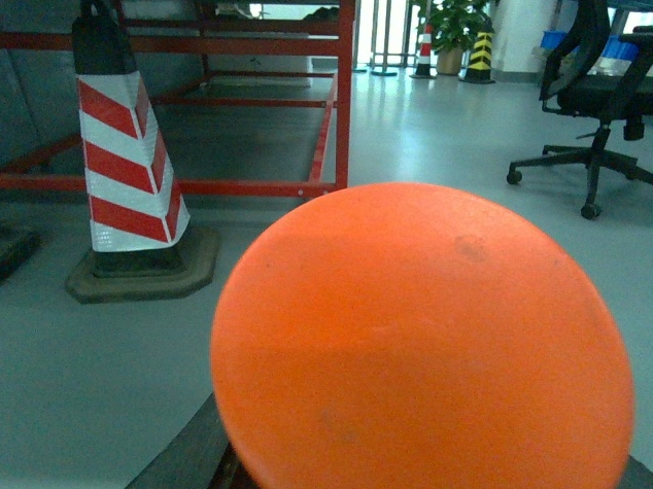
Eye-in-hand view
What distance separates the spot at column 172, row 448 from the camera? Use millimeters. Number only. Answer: 76
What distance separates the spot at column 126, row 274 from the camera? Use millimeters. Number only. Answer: 1090
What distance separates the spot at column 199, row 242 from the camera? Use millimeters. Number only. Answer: 1233
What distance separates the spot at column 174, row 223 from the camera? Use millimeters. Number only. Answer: 1109
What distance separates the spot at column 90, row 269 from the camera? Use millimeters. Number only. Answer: 1121
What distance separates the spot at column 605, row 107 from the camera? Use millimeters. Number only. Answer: 1428
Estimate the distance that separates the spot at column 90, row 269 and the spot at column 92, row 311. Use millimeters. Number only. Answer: 160
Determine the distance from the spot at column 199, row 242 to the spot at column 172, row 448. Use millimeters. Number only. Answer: 1209
